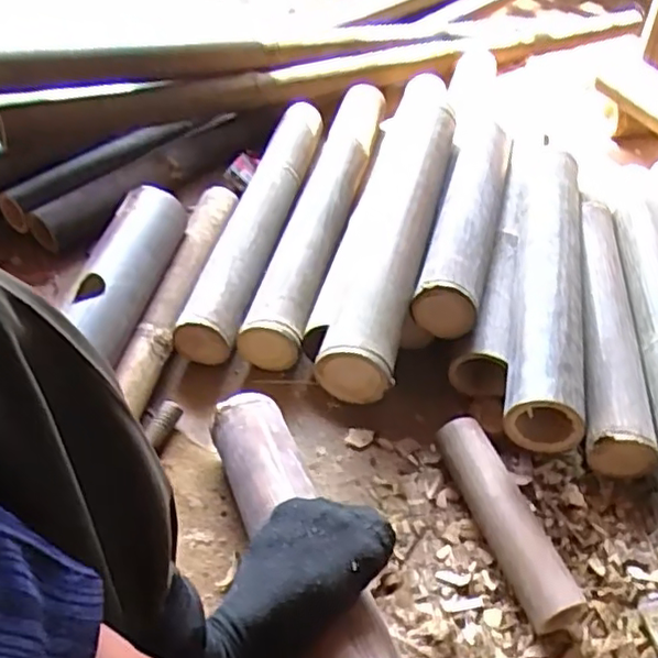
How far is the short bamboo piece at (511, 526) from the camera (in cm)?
69.1
